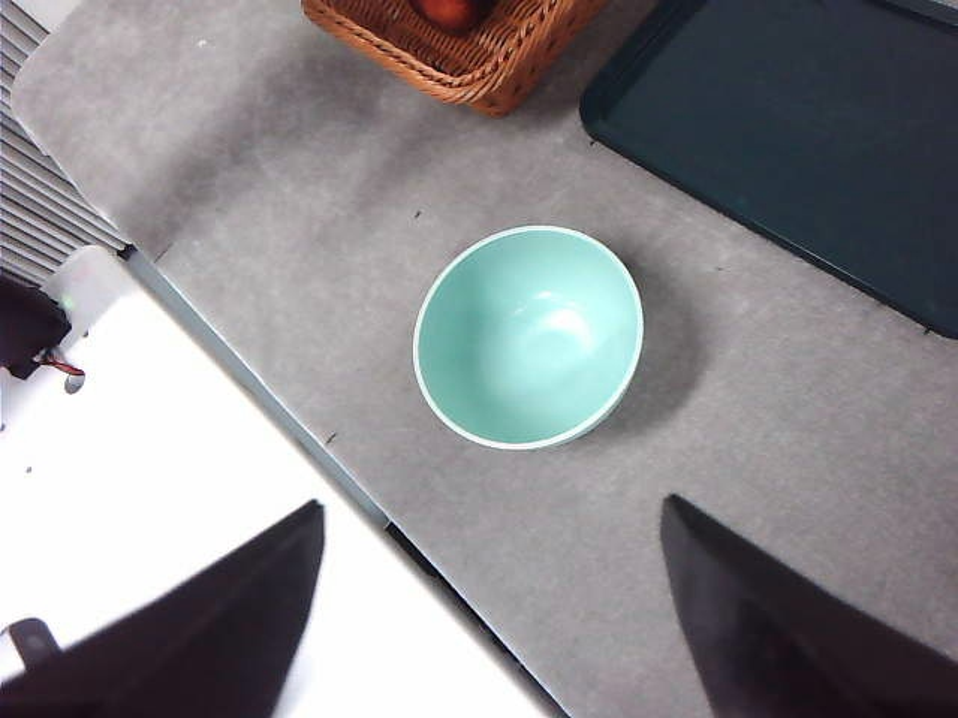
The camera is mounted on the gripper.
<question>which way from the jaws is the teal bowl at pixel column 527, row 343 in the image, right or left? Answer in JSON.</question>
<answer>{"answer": "right"}</answer>
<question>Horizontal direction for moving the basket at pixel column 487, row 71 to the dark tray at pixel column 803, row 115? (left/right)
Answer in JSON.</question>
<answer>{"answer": "right"}</answer>
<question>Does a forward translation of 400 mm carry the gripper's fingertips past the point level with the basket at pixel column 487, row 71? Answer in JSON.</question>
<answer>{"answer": true}</answer>
